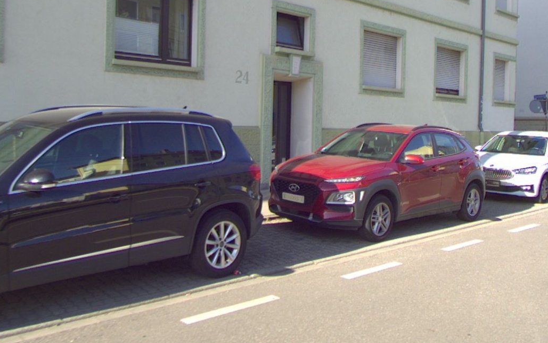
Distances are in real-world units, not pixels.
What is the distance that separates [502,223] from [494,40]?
11.5 m

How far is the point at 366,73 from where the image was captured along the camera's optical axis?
45.9 ft

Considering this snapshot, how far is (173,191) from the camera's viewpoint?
16.2ft

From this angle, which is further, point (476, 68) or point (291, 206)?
point (476, 68)

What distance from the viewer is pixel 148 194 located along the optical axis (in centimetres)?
477

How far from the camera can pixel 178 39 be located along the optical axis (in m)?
10.4

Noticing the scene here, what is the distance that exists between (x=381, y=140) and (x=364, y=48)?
6.13 meters

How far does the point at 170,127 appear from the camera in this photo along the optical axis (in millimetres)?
5028

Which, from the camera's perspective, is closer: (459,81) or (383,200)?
(383,200)

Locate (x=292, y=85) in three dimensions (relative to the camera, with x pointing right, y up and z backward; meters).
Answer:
(0.42, 1.97, -12.49)

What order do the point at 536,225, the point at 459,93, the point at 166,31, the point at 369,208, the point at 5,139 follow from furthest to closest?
the point at 459,93, the point at 166,31, the point at 536,225, the point at 369,208, the point at 5,139

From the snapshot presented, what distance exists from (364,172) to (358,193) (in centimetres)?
31

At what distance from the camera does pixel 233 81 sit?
1070 centimetres

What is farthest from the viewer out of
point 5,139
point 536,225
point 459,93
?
point 459,93

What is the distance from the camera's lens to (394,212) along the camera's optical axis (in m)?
7.63

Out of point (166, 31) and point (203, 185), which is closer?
point (203, 185)

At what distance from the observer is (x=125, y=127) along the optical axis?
15.5 feet

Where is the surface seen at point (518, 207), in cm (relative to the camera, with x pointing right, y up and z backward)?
(461, -64, -1037)

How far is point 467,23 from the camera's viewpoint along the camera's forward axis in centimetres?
1687

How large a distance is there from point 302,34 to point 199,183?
8.00m

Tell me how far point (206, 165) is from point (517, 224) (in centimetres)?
584

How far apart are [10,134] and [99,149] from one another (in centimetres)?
99

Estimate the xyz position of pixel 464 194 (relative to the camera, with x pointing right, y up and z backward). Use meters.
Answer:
(3.10, -0.36, -8.92)
